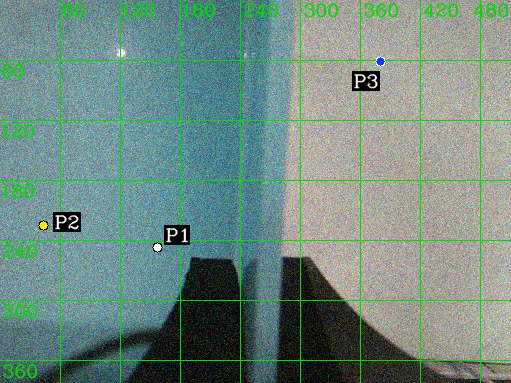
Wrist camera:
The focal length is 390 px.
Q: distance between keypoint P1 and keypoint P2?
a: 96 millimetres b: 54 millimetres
b
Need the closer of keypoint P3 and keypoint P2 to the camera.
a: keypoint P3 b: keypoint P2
b
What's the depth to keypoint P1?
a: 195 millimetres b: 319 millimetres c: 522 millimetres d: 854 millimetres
a
